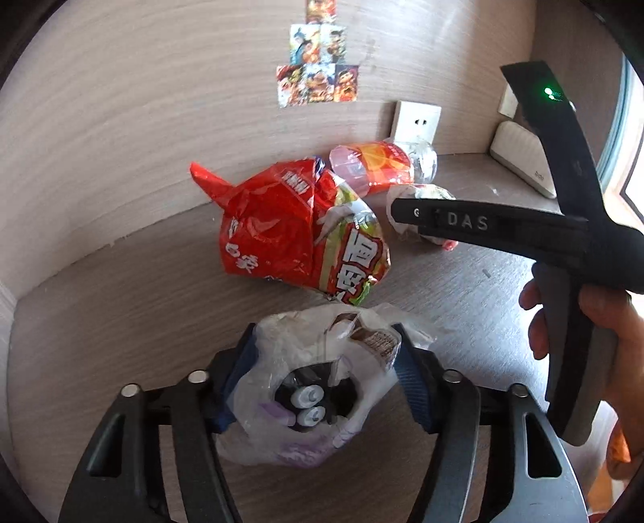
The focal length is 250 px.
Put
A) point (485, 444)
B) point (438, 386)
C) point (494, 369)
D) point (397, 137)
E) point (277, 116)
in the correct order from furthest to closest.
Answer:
point (397, 137) > point (277, 116) > point (494, 369) > point (485, 444) > point (438, 386)

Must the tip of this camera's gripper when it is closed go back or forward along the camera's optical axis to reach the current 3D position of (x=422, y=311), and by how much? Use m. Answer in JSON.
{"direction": "forward", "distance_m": 0.021}

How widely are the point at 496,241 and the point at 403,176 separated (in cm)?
14.7

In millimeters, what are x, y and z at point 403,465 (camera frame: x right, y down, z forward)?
(40, 98, 91)

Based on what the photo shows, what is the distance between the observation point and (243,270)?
0.138 meters

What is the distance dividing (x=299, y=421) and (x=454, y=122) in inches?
16.37

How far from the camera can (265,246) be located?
0.405ft

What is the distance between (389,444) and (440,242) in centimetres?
15.1

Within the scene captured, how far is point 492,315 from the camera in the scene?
0.495ft

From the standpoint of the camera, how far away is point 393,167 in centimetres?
20.4

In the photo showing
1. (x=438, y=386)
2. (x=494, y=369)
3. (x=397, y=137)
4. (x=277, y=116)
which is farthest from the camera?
(x=397, y=137)

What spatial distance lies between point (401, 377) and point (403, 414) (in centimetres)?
3.5

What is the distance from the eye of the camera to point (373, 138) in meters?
0.258

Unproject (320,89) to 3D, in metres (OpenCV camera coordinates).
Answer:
(-0.002, -0.166, 0.185)

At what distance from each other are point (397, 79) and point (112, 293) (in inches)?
13.59

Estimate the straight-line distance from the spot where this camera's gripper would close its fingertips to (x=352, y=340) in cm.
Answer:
3.8

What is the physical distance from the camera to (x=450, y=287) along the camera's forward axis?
0.166m

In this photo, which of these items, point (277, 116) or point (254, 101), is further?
point (277, 116)

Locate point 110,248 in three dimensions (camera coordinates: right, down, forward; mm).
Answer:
(-204, -20, 172)

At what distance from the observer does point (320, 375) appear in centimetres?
9.0

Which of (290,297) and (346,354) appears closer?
(346,354)

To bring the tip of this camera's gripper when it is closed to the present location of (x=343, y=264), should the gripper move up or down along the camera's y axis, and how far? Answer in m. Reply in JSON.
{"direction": "up", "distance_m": 0.037}

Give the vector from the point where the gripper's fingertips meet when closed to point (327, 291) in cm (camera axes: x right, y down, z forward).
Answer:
(0.3, -2.2, 1.0)

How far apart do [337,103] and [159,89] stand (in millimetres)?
165

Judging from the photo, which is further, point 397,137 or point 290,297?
point 397,137

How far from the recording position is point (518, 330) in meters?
0.141

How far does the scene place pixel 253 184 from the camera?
111 mm
